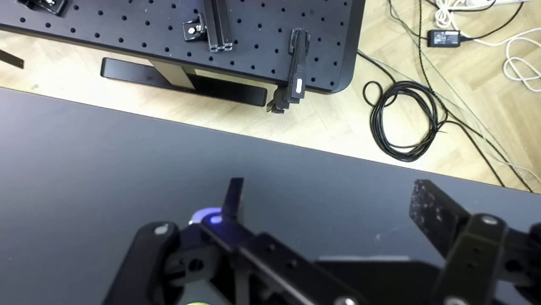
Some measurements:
What is the distance between the camera and the perforated bench at column 253, row 42 in inches? Round it. Digits only.
18
Is pixel column 472, row 148 in excess of 24 inches from the lens? Answer yes or no.
Yes
What's the distance to pixel column 386, row 281 from the camera position in inches? Round it. Digits only.
3
How long would a straight line from pixel column 394, row 203 to the perforated bench at column 253, row 42 be in inches? Round it. Digits only.
13
